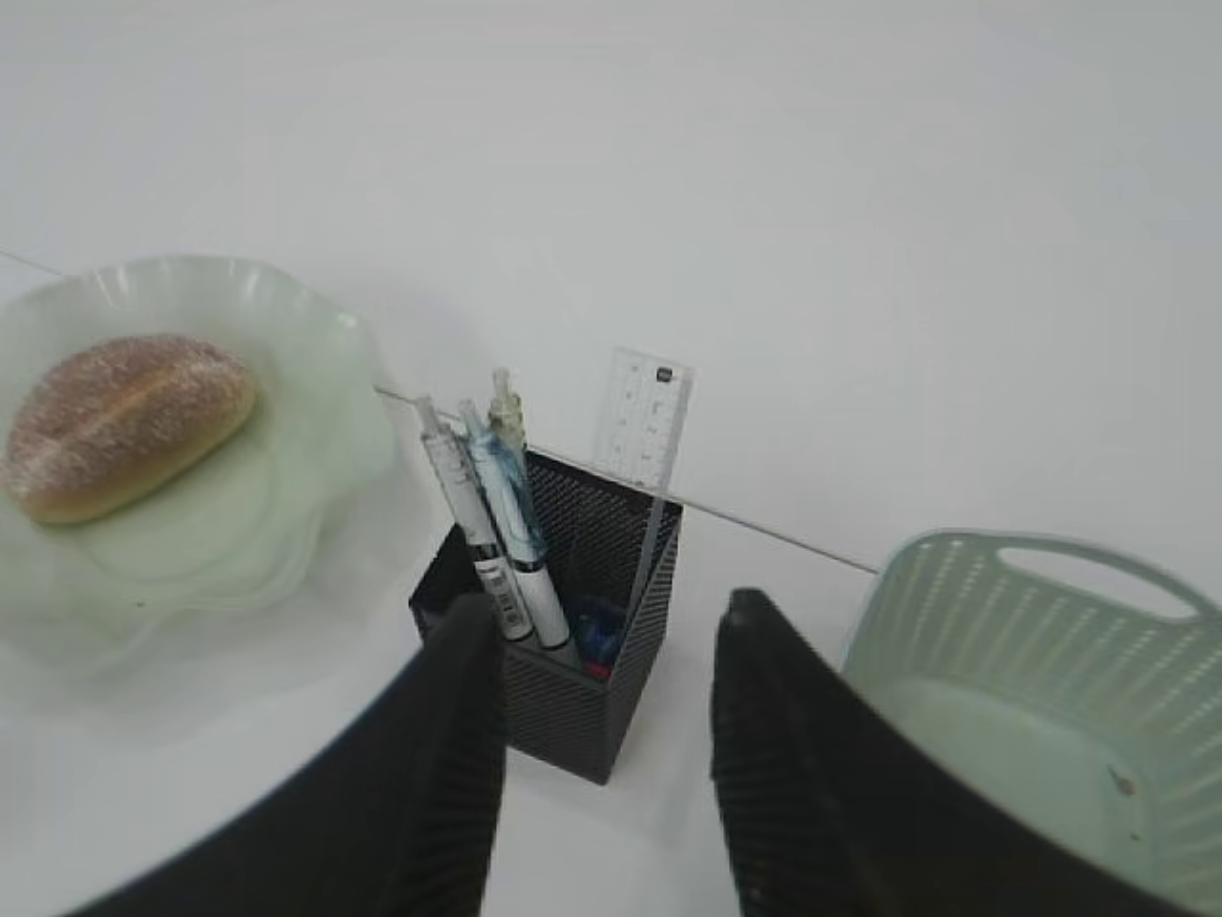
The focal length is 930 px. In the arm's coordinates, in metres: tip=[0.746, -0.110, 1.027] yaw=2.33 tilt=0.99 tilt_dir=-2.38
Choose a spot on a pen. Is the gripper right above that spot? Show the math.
Pen: pixel (443, 447)
Going straight down, the gripper lands at: (594, 887)
Gap right in the picture ≈ -0.049 m
Gap up in the picture ≈ 0.114 m
Picture right, in the arm's axes = (cos(yaw), sin(yaw)) = (cos(2.33), sin(2.33)) = (-0.688, 0.725)
Picture up, in the arm's axes = (-sin(yaw), cos(yaw)) = (-0.725, -0.688)
Move = gap right * picture right + gap up * picture up = -0.049 * (-0.688, 0.725) + 0.114 * (-0.725, -0.688) = (-0.049, -0.114) m
Target = tip + move = (0.746, -0.110) + (-0.049, -0.114) = (0.697, -0.224) m
Distance to move = sqrt((-0.049)^2 + (-0.114)^2) = 0.124 m
Lined up (within 0.02 m)? 0.124 >= 0.02, so no
